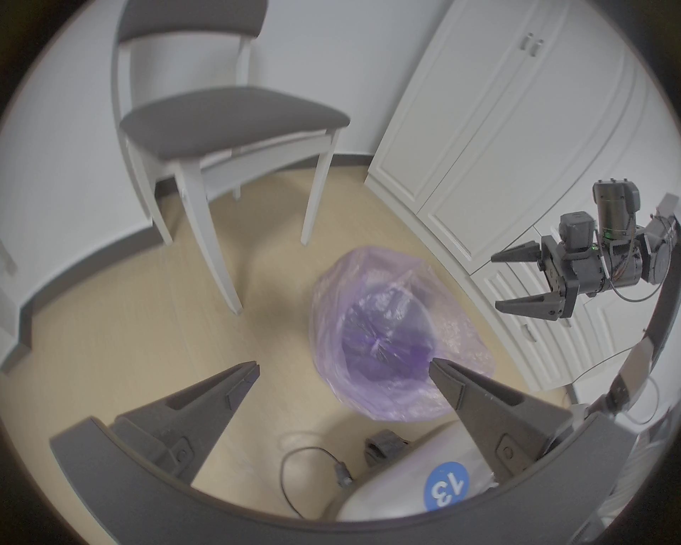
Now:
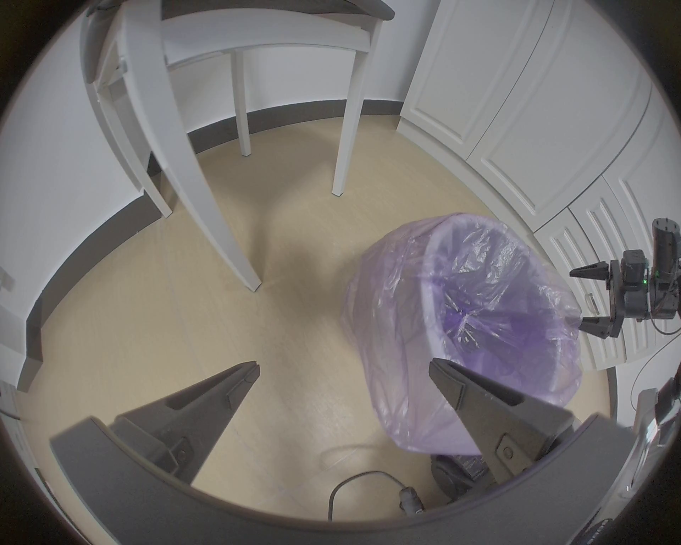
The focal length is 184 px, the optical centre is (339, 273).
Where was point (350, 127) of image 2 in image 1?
[315, 200]
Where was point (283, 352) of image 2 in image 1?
[255, 359]
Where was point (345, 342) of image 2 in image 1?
[300, 355]
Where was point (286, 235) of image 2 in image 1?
[263, 274]
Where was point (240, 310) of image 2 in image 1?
[226, 327]
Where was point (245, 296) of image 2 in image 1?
[230, 317]
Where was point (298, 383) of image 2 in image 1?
[264, 382]
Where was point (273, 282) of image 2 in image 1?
[251, 308]
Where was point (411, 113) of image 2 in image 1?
[377, 171]
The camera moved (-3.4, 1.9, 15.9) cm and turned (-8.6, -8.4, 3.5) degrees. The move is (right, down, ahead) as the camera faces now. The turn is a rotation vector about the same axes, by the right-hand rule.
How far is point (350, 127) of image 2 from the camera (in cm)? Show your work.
Match in image 1: (315, 200)
Lens distortion: too large to triangulate
Depth ≈ 31.5 cm
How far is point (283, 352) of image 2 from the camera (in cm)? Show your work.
Match in image 1: (255, 359)
Lens distortion: too large to triangulate
Depth ≈ 30.6 cm
